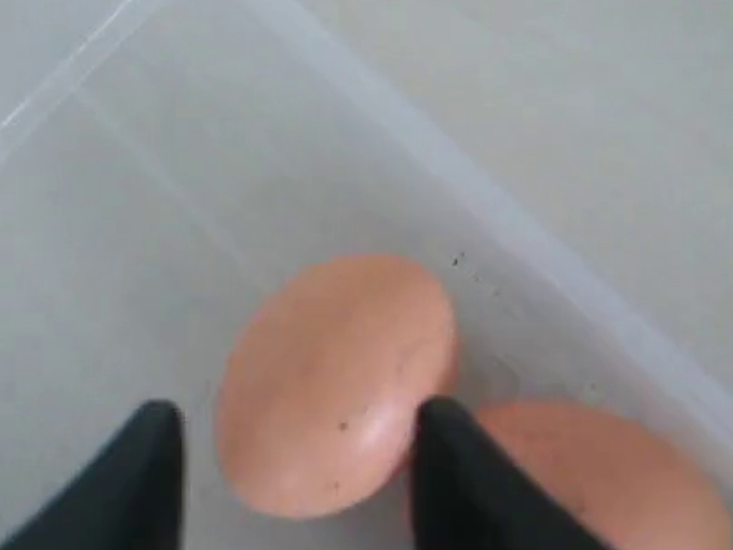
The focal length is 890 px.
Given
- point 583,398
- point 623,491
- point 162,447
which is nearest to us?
point 162,447

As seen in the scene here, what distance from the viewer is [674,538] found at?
0.162m

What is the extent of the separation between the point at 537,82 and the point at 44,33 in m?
0.126

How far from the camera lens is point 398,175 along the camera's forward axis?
0.219 meters

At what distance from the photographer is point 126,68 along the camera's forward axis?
22.8 cm

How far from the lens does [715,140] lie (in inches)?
8.52

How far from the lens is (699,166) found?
216mm

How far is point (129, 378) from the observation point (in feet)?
0.705

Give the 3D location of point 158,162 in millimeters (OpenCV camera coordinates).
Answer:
(-53, -29, 224)

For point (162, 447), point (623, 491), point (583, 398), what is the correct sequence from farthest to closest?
point (583, 398)
point (623, 491)
point (162, 447)

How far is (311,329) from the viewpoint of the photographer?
0.555ft

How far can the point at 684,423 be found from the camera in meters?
0.206

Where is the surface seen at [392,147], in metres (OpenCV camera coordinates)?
(0.007, -0.031, 0.221)

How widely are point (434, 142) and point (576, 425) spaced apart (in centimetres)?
8.3

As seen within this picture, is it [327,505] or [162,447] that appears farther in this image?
[327,505]

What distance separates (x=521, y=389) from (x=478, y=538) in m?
0.118

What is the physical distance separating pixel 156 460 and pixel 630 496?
9.3 centimetres

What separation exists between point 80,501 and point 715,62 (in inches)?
7.33

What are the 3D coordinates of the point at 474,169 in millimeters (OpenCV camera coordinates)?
(26, -26, 218)

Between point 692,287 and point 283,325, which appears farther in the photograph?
point 692,287

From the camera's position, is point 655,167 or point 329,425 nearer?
point 329,425

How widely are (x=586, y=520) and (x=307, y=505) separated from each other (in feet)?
0.167

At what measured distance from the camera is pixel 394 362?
0.169m
